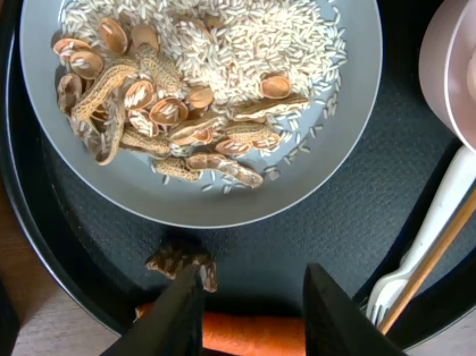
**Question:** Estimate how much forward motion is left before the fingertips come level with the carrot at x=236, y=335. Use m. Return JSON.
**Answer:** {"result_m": 0.101}

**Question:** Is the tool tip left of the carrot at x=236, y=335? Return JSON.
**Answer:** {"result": false}

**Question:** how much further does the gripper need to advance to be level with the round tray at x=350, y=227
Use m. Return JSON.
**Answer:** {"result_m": 0.140}

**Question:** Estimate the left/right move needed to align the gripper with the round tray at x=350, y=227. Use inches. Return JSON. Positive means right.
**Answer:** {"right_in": 2.6}

